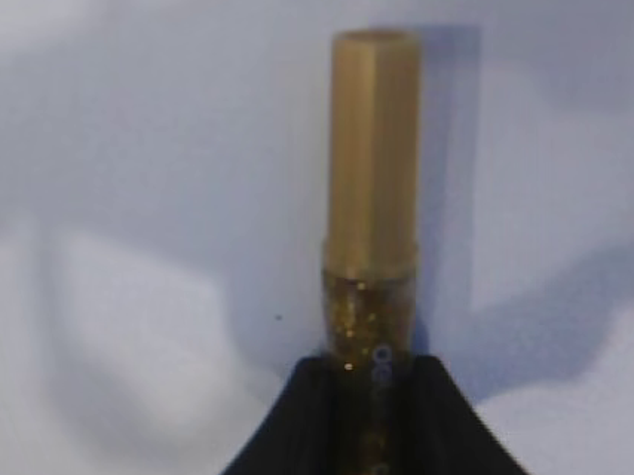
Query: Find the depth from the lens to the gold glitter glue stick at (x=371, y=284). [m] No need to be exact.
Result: About 0.10m.
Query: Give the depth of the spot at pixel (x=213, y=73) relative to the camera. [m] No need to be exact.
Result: The spot at pixel (x=213, y=73) sits about 0.11m away.
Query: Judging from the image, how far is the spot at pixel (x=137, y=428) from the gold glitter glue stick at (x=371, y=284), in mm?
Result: Roughly 58mm.
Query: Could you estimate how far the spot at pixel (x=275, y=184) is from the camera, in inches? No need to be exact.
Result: Maybe 4in.
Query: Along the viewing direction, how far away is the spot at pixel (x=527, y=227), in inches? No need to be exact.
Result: 4in from the camera.
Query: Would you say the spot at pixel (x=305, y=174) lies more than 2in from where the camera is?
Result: yes
